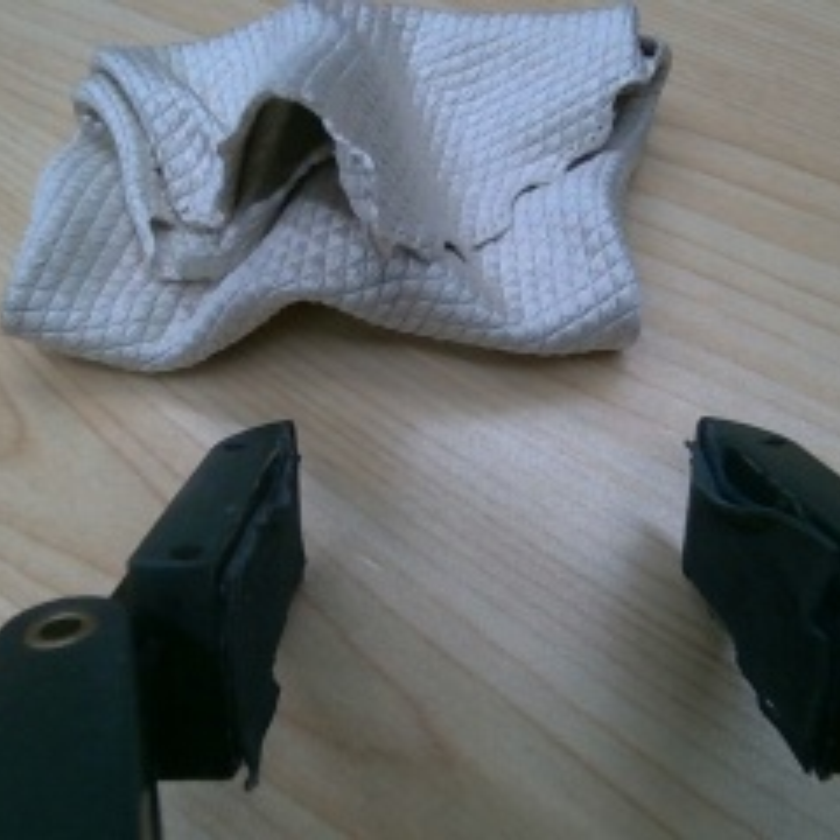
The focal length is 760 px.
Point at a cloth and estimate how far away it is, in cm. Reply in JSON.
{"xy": [369, 194], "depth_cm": 9.1}
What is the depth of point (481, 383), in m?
0.123
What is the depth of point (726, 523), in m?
0.082
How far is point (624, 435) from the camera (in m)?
0.118
